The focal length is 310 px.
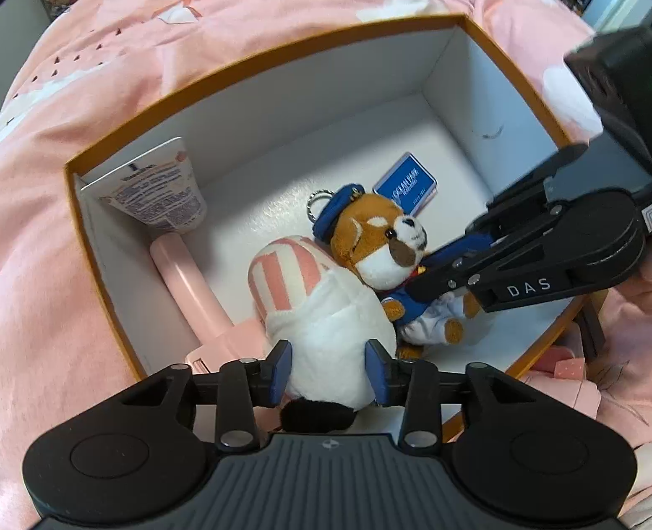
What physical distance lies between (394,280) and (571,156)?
0.14 m

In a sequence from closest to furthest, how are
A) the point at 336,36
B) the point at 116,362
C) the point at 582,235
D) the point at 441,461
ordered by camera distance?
the point at 441,461
the point at 582,235
the point at 116,362
the point at 336,36

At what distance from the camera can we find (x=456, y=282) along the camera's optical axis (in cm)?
16.2

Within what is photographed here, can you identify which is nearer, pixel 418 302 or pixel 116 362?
pixel 116 362

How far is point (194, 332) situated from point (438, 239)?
209 mm

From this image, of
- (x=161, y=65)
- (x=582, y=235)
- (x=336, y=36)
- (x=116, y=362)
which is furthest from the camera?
(x=161, y=65)

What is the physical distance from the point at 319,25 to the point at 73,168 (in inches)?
11.42

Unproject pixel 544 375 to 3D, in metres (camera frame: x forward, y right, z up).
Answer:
(0.168, 0.153, -0.076)

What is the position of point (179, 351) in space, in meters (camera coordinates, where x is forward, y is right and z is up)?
(0.166, -0.087, -0.051)

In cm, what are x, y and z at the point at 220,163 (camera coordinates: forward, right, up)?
(22.5, -8.2, 7.9)

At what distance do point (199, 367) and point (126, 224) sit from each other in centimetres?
10.6

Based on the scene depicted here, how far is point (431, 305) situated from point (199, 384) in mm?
156

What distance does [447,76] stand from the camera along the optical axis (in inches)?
9.17

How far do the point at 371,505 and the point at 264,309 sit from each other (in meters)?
0.15

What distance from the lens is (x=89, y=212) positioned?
0.418ft

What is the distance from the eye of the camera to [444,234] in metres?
0.26

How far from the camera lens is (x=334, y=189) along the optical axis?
0.26m

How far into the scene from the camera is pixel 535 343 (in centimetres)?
13.8

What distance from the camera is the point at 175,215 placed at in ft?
0.64

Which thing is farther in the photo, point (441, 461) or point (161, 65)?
point (161, 65)

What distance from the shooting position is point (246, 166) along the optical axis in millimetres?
248

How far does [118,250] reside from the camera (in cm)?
15.1
